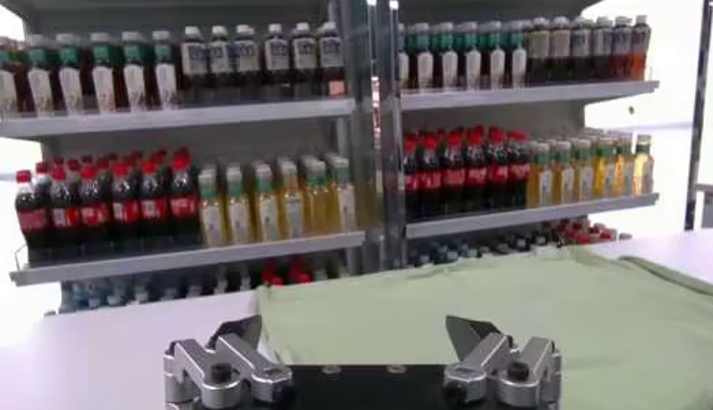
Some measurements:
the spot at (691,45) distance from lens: 199 centimetres.
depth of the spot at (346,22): 119 centimetres.
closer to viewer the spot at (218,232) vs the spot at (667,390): The spot at (667,390).
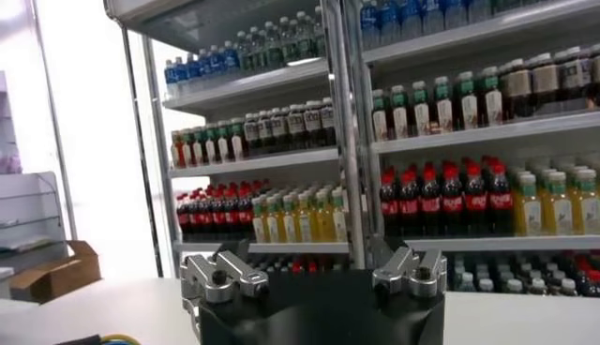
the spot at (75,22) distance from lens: 256 centimetres.
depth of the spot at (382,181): 114 centimetres.
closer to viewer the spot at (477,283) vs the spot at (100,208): The spot at (477,283).
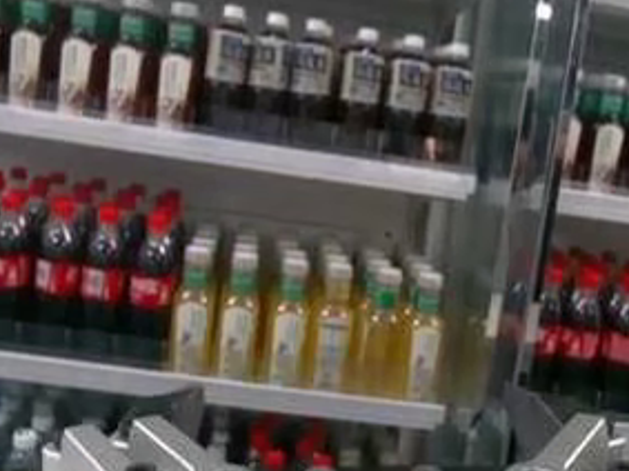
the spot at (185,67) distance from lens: 110 centimetres.
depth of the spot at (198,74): 112 centimetres.
